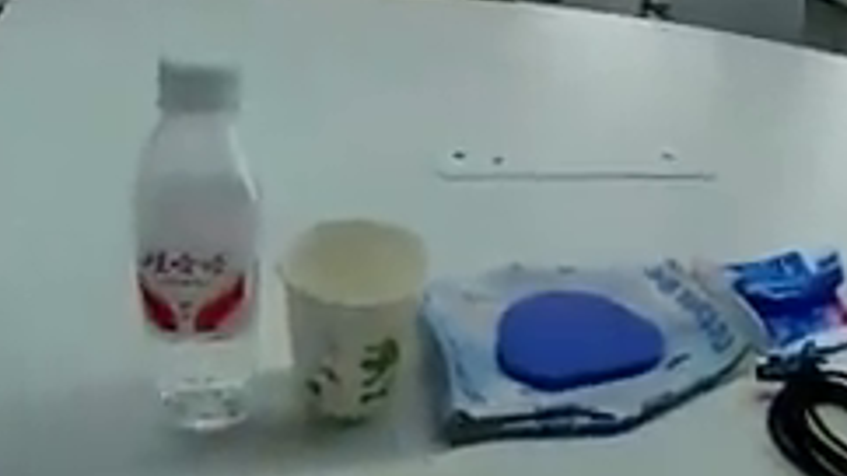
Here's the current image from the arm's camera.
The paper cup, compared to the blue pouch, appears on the left side in the image.
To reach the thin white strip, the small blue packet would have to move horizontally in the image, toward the left.
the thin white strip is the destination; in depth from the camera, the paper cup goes farther
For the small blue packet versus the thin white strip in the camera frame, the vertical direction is down.
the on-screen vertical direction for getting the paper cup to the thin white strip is up
